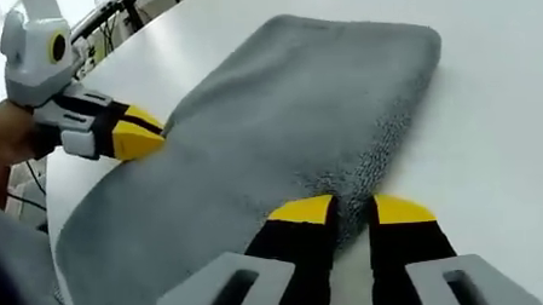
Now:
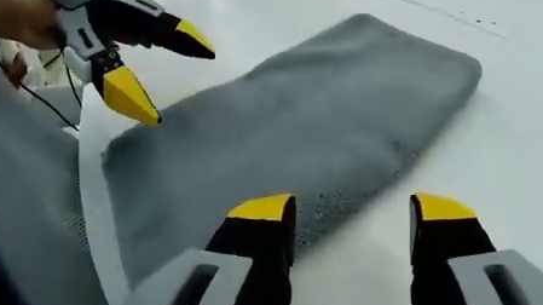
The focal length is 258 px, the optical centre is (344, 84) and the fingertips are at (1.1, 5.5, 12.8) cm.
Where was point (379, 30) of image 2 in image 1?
[300, 29]
